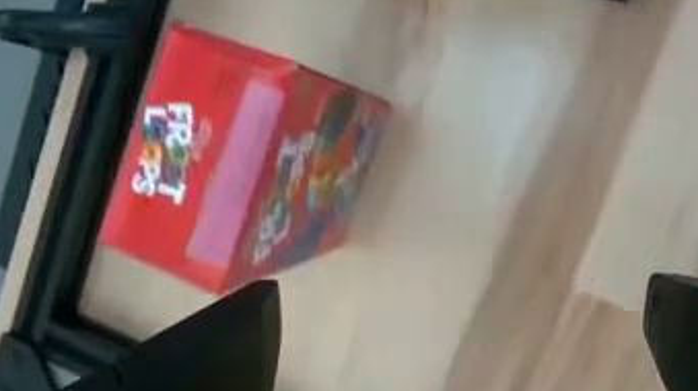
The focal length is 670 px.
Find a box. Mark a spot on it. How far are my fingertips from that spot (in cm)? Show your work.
Where the fingertips would meet: pixel (461, 310), depth: about 11.0 cm
Box: pixel (254, 138), depth: about 19.4 cm
Ahead = object depth - fingertip depth = 19.4 - 11.0 = 8.4 cm
Right of the fingertips: about -5.2 cm
Down from the fingertips: about -3.5 cm
Straight-line distance = sqrt(ahead^2 + right^2 + down^2) = sqrt(8.4^2 + (-5.2)^2 + (-3.5)^2) = 10.5 cm
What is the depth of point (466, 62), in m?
0.30
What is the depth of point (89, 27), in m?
0.31
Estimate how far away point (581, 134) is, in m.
0.29
